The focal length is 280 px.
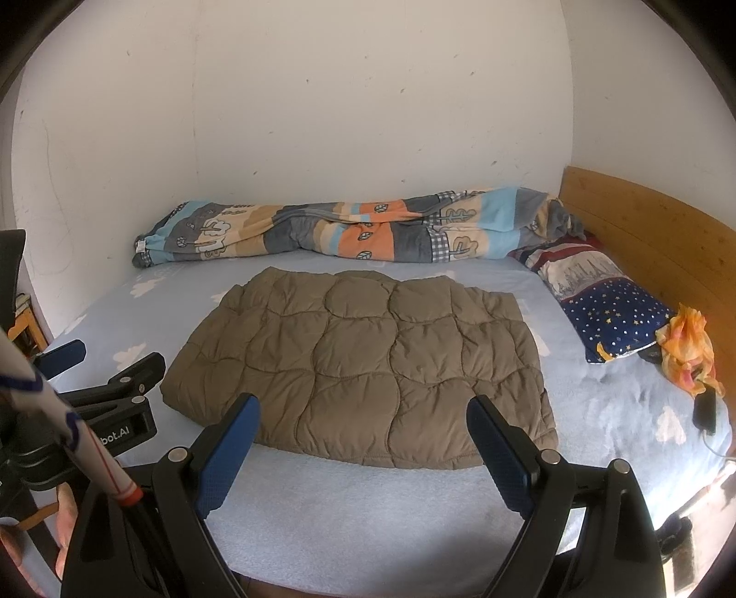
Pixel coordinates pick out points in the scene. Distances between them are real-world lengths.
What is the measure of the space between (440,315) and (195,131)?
5.119 feet

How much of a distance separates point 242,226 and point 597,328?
3.731 ft

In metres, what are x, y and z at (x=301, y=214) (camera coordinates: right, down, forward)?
(-0.205, -0.341, 0.882)

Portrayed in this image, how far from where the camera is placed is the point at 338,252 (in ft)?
2.83

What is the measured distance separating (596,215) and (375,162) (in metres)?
1.01

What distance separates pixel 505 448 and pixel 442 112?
1.34 metres

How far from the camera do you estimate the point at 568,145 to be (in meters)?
0.93

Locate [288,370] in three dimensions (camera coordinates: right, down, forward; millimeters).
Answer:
(-90, 64, 330)

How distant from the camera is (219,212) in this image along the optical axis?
1.03 metres

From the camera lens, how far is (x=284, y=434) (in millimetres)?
282

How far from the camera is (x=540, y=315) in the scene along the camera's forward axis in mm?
595

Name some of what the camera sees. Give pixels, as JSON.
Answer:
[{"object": "wooden headboard", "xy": [652, 225]}, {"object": "starry pillow", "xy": [611, 317]}]

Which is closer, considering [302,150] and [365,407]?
[365,407]

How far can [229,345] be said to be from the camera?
14.16 inches

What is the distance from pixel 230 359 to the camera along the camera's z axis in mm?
344

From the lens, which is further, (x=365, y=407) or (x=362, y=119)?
(x=362, y=119)

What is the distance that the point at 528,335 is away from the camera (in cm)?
37.2

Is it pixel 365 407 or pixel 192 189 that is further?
pixel 192 189
